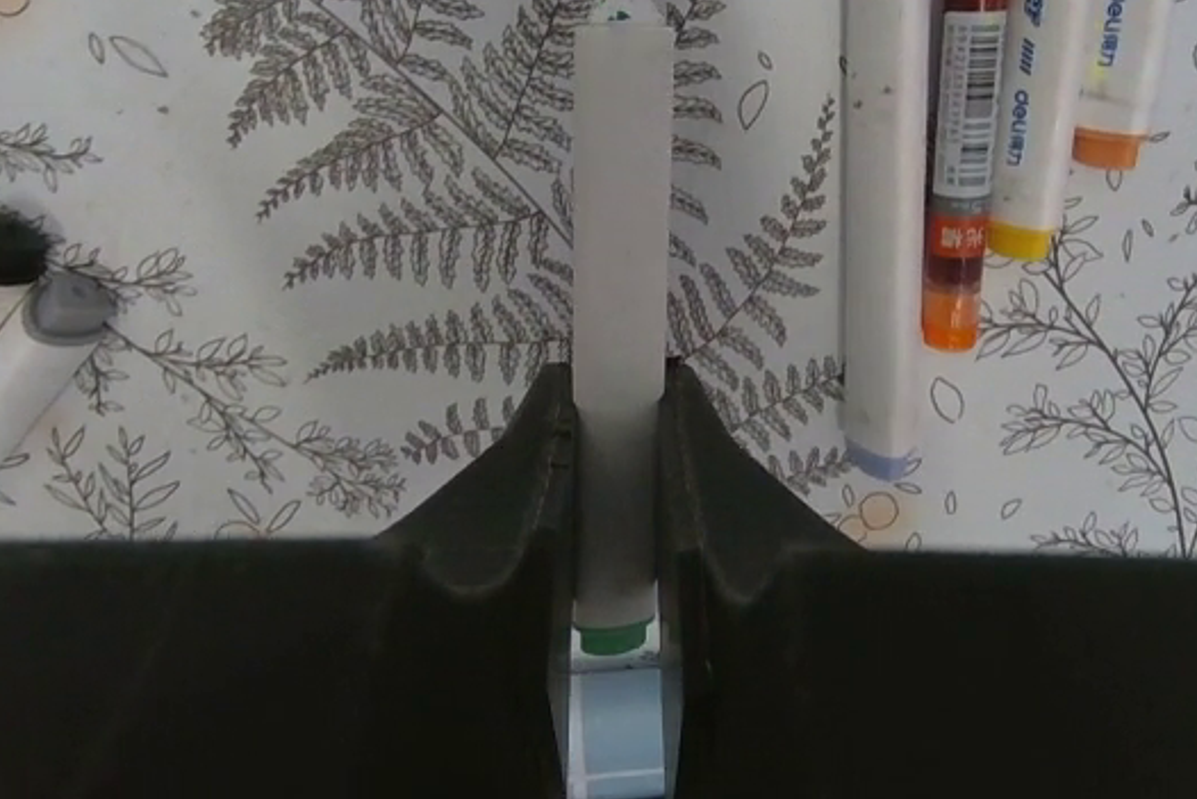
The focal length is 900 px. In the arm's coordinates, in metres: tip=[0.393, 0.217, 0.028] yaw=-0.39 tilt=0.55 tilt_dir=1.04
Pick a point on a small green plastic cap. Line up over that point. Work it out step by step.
Small green plastic cap: at (597, 643)
Spot straight below the gripper: (622, 382)
Error right in the image ≈ -0.006 m
Error up in the image ≈ -0.024 m
Image right, in the arm's axes = (cos(yaw), sin(yaw)) = (cos(-0.39), sin(-0.39)) = (0.925, -0.380)
Image up, in the arm's axes = (-sin(yaw), cos(yaw)) = (0.380, 0.925)
Move = error right * image right + error up * image up = -0.006 * (0.925, -0.380) + (-0.024) * (0.380, 0.925) = (-0.015, -0.020) m
Target = tip + move = (0.393, 0.217) + (-0.015, -0.020) = (0.378, 0.197) m
Distance to move = sqrt((-0.015)^2 + (-0.020)^2) = 0.025 m
Lined up before the move (within 0.02 m)? 0.025 >= 0.02, so no
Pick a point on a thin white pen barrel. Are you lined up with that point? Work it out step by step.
Thin white pen barrel: at (622, 58)
Spot straight below the gripper: (622, 382)
Error right in the image ≈ -0.002 m
Error up in the image ≈ 0.054 m
Image right, in the arm's axes = (cos(yaw), sin(yaw)) = (cos(-0.39), sin(-0.39)) = (0.925, -0.380)
Image up, in the arm's axes = (-sin(yaw), cos(yaw)) = (0.380, 0.925)
Move = error right * image right + error up * image up = -0.002 * (0.925, -0.380) + 0.054 * (0.380, 0.925) = (0.019, 0.051) m
Target = tip + move = (0.393, 0.217) + (0.019, 0.051) = (0.412, 0.268) m
Distance to move = sqrt(0.019^2 + 0.051^2) = 0.054 m
Lined up (within 0.02 m)? 0.054 >= 0.02, so no
